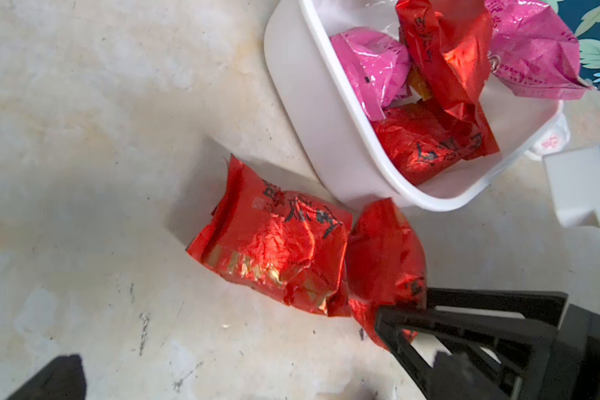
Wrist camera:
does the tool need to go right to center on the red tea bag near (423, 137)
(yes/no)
yes
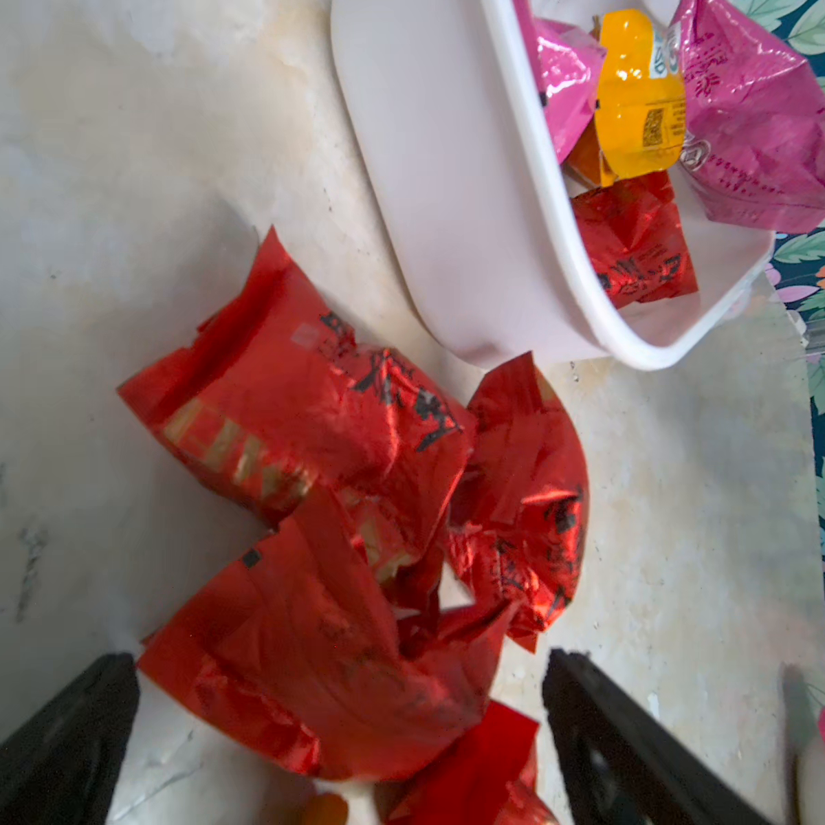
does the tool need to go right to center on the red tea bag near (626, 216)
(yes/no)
yes
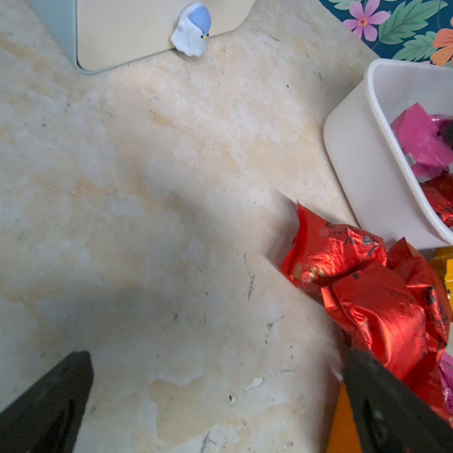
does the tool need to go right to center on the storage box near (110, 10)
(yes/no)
no
